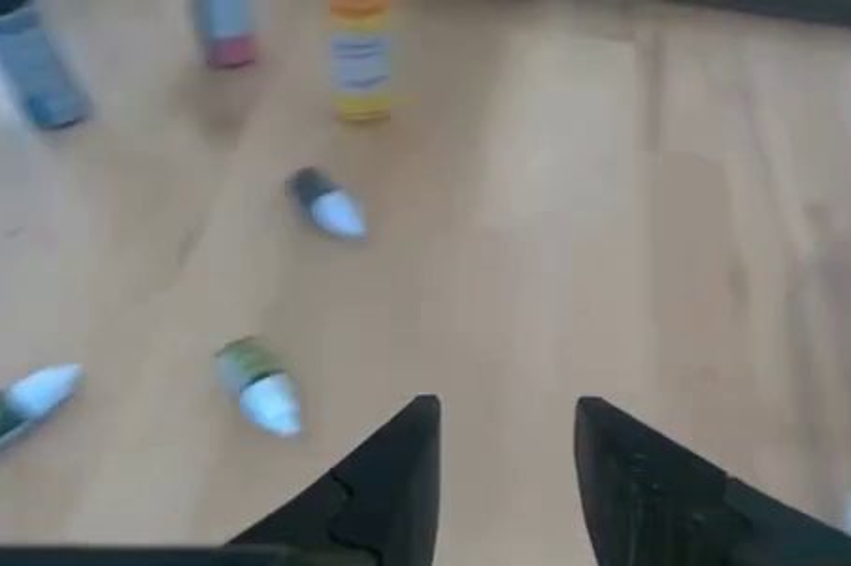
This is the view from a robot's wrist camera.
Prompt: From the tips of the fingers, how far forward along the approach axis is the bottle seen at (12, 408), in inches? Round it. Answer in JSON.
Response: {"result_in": 5}

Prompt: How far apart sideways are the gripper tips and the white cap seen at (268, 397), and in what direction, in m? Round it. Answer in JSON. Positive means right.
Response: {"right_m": -0.08}

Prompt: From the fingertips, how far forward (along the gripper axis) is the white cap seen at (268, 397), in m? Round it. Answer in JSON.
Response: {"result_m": 0.13}

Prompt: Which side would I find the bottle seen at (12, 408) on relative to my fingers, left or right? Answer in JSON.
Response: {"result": "left"}

